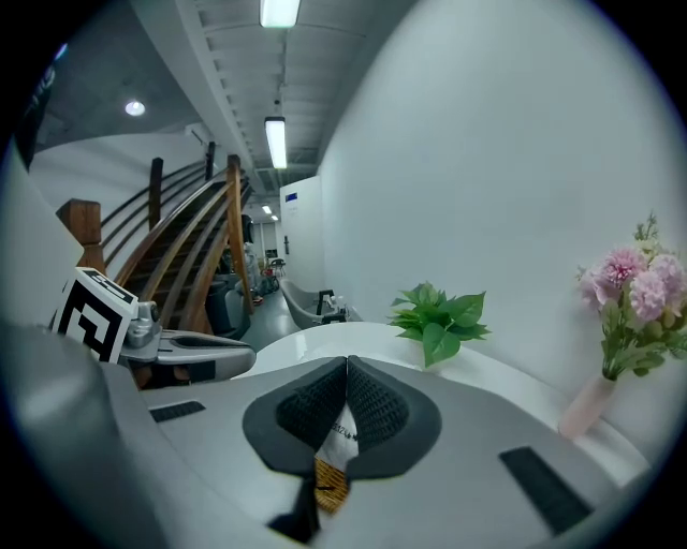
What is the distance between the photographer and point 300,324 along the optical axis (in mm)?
964

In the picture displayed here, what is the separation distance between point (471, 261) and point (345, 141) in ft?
4.591

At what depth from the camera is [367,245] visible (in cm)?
100.4

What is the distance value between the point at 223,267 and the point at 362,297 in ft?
7.221

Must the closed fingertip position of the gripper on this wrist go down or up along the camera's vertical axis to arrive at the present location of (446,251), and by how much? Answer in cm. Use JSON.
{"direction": "up", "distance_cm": 13.3}

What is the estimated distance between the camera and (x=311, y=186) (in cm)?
231.4

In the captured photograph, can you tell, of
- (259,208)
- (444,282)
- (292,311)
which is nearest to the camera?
(444,282)

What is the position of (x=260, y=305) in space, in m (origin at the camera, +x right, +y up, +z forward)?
(-1.602, -0.516, 2.791)

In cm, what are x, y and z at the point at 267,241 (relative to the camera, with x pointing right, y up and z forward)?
(-203.5, 92.0, 390.9)

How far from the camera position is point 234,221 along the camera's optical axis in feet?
6.564

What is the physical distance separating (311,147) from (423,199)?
265.0 cm

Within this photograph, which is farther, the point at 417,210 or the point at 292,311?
the point at 292,311

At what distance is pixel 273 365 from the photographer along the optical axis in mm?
355

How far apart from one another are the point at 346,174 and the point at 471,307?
4.423 ft

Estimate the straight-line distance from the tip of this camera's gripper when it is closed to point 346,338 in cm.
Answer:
38.1

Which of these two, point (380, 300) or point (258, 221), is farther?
point (258, 221)

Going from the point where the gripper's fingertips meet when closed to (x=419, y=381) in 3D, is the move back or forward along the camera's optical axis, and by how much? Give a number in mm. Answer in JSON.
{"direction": "back", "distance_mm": 42}

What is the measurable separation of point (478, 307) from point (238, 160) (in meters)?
2.982

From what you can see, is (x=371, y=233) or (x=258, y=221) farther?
(x=258, y=221)

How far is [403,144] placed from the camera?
1.757 feet

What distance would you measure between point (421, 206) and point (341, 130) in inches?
51.36

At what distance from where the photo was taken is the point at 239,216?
2.055 meters

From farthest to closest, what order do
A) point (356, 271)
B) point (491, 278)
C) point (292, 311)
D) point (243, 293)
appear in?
point (243, 293)
point (356, 271)
point (292, 311)
point (491, 278)

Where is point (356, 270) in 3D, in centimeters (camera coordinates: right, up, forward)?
(7.8, 4.9, 121.7)

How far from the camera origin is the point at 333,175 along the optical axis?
5.248ft

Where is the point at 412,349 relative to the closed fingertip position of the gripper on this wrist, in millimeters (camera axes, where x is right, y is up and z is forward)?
(144, -96, 201)

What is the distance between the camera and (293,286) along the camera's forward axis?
1.151 metres
